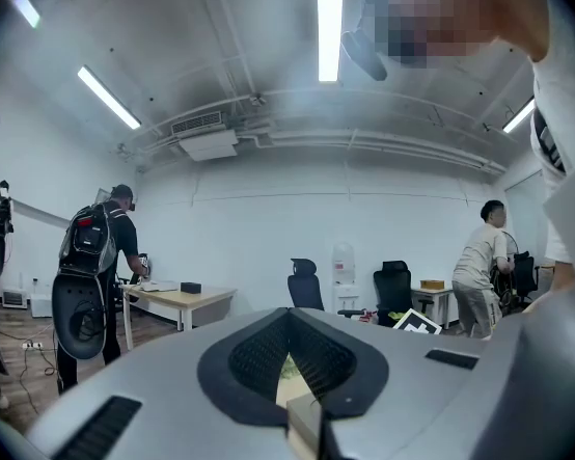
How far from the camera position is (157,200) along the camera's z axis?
2.69 m

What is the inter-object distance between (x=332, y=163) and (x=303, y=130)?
0.77 metres

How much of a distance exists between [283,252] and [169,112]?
10.008 ft

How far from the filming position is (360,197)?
221.0 centimetres

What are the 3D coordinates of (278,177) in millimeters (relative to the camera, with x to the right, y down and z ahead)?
(-146, -861, 2460)

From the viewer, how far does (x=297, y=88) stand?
4.743 feet

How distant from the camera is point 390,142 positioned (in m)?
1.85

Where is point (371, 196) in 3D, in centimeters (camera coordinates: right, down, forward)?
(128.0, -51.3, 219.4)

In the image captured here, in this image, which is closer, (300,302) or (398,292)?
(300,302)

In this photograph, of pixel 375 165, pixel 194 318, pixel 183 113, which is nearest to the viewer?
pixel 183 113

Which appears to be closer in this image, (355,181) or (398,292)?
(398,292)

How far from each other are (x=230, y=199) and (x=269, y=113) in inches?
59.00

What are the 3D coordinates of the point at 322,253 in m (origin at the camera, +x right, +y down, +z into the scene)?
(0.477, 0.330, 2.102)

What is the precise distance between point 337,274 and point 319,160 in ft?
5.97

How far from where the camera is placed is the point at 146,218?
2.63 meters

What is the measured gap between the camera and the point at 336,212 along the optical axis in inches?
86.90

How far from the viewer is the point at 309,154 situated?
2.49 m

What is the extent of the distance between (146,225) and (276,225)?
2727mm

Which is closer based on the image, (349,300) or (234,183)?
(349,300)

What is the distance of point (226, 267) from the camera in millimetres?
2224

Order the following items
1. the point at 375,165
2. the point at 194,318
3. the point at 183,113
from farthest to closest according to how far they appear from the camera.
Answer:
the point at 375,165 → the point at 194,318 → the point at 183,113

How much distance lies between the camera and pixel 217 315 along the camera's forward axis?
2.05 meters

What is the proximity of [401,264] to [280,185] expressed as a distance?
2.08 metres
